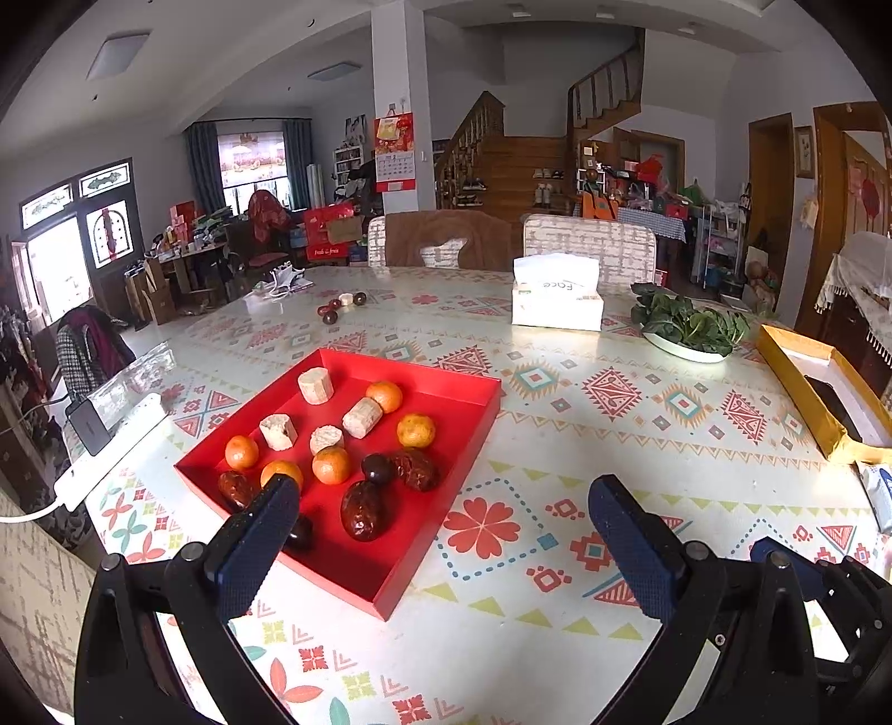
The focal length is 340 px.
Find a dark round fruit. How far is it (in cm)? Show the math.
Location: (379, 469)
Edge pixels: (367, 455), (389, 482)
Apparent span = sqrt((389 - 367)**2 + (482 - 455)**2) = 35 px
Actual span ~ 2.8 cm
Distance from the camera = focal length * actual span / apparent span = 340 * 2.8 / 35 = 27.2 cm
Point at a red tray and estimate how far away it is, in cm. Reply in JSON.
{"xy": [369, 575], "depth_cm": 19.8}
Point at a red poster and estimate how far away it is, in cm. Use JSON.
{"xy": [394, 131], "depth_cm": 218.6}
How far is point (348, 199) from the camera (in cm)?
272.5
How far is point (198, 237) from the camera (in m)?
2.879
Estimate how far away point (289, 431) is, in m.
0.308
